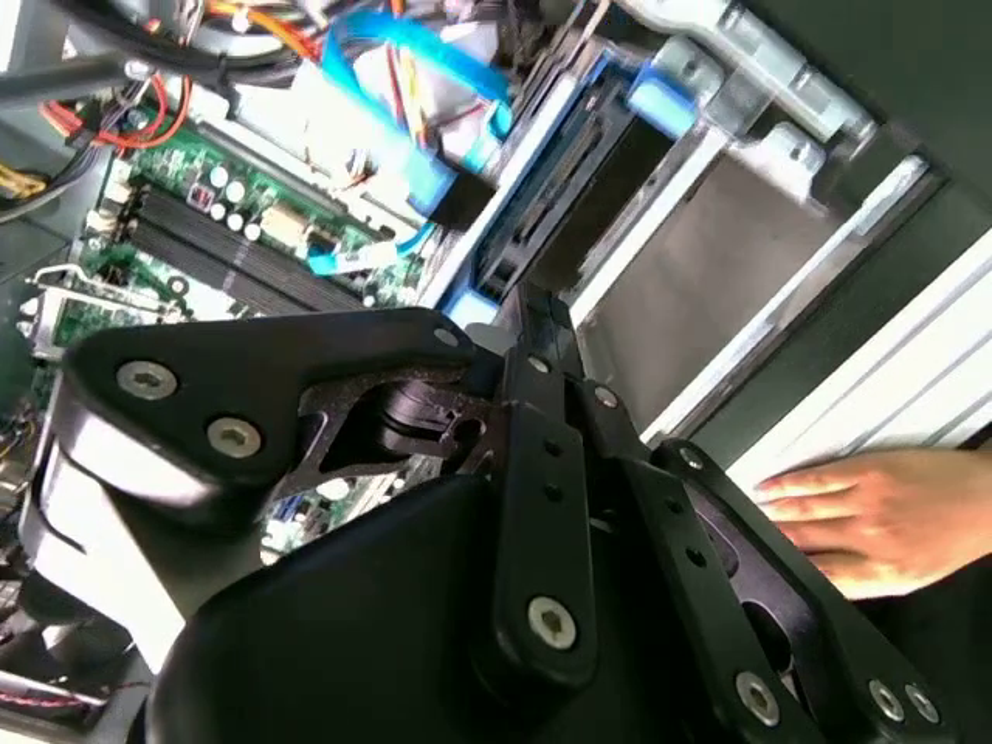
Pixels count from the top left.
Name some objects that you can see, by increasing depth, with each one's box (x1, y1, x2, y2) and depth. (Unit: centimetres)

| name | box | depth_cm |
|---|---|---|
| orange wire | [209, 0, 319, 60] | 22.1 |
| black cable | [50, 0, 298, 87] | 24.1 |
| black cable | [234, 53, 301, 87] | 24.3 |
| red wire | [46, 76, 192, 149] | 24.9 |
| black cable | [0, 147, 96, 225] | 28.6 |
| green circuit board | [129, 129, 425, 307] | 29.5 |
| green circuit board | [53, 237, 194, 349] | 32.2 |

